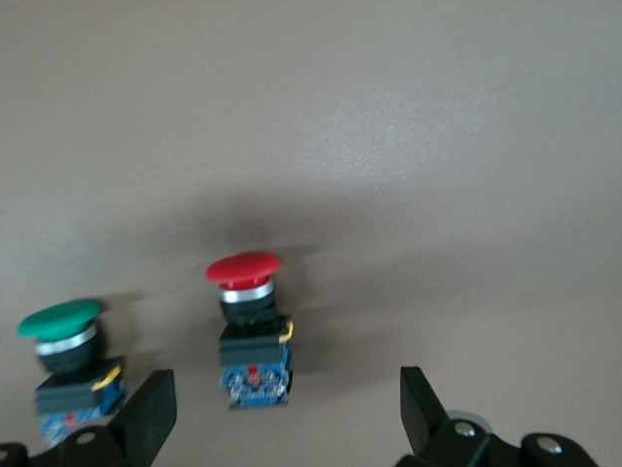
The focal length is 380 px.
Query: Judging from the image, how far is the green button located at (65, 358) from the spot at pixel (1, 174) (centimeters)? Number only.
Result: 11.2
Query: Give an estimate of the distance between the spot at pixel (578, 424) and the red button located at (249, 328). Give it in centimeters. Number only.
Result: 20.8
Query: I'd like to know the distance between the spot at pixel (537, 359) and the spot at pixel (480, 11). Give it in centimeters. Number only.
Result: 19.9
Query: Give an estimate of the distance between the spot at pixel (120, 354) and the spot at pixel (304, 412). Give it in centimeters. Number only.
Result: 11.9
